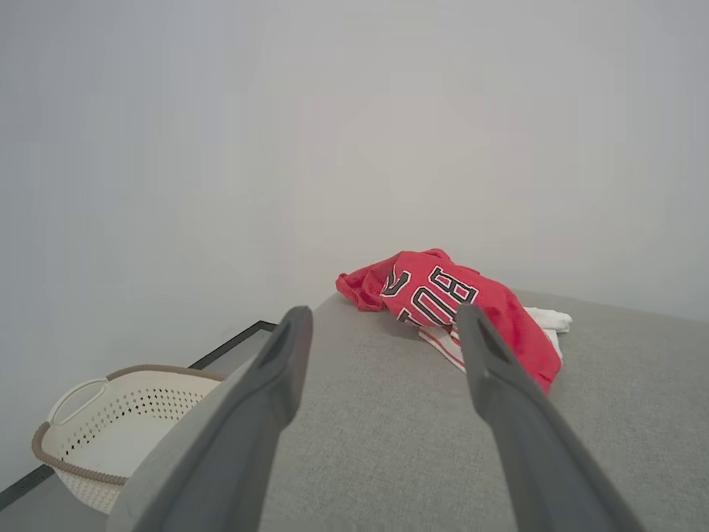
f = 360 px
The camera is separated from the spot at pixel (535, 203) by 66 cm.
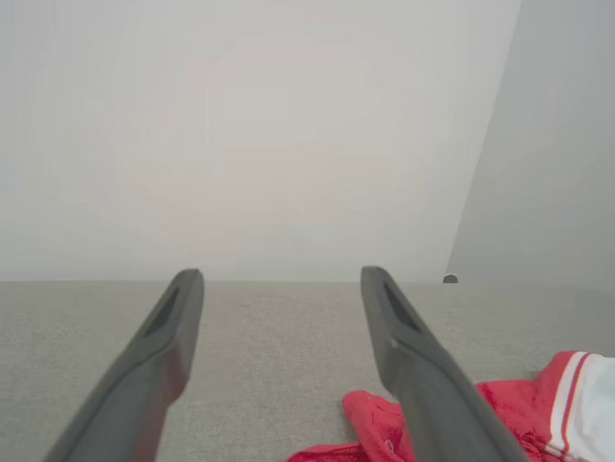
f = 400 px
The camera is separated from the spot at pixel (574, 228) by 91 cm.
